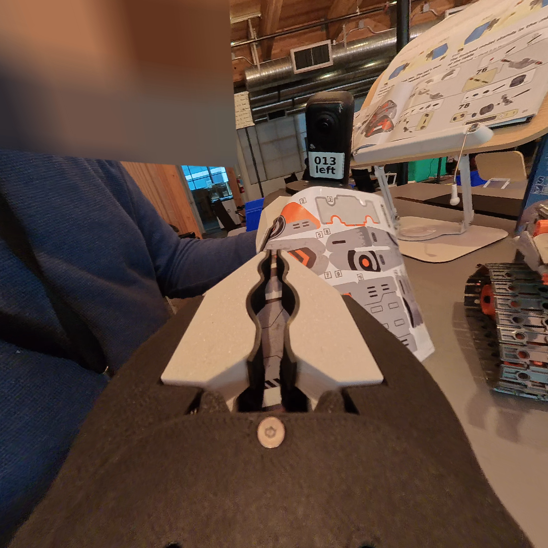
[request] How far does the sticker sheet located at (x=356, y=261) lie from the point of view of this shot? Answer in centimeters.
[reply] 14.4
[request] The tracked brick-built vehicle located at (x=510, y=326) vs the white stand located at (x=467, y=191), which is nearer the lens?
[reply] tracked brick-built vehicle
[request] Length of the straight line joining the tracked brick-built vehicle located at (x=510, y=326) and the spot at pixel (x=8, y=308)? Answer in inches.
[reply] 13.9
